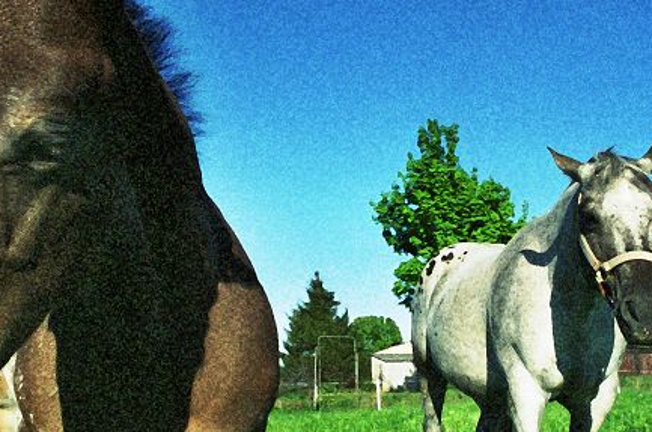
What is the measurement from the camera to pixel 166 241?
2056mm

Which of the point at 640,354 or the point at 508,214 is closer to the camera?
the point at 508,214

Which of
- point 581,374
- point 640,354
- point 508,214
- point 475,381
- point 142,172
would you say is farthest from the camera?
point 640,354

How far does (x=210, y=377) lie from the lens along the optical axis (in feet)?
6.82

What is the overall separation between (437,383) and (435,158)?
80.9ft

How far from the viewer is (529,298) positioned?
5.10 metres

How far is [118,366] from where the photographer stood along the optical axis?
198cm

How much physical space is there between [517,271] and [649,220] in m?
1.27

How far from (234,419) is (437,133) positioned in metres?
30.7

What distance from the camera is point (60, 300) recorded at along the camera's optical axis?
1.71m

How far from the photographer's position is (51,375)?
2083 mm

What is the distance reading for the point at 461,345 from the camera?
21.2 feet

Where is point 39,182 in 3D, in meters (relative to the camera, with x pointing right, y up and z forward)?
(-0.58, 0.07, 1.51)

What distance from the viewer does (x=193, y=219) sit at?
7.14 feet

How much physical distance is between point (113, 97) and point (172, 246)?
508 mm

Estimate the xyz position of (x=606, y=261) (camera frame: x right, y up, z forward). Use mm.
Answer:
(1621, -264, 4324)

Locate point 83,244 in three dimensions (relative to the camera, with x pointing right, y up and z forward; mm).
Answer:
(-546, -65, 1679)

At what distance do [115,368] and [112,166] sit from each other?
0.58 m

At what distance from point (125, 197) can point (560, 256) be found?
378cm

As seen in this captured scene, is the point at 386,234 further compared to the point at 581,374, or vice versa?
the point at 386,234

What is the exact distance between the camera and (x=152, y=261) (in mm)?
2004

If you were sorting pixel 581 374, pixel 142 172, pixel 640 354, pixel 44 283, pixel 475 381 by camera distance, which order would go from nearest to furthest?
pixel 44 283 < pixel 142 172 < pixel 581 374 < pixel 475 381 < pixel 640 354

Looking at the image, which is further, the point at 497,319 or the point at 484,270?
the point at 484,270
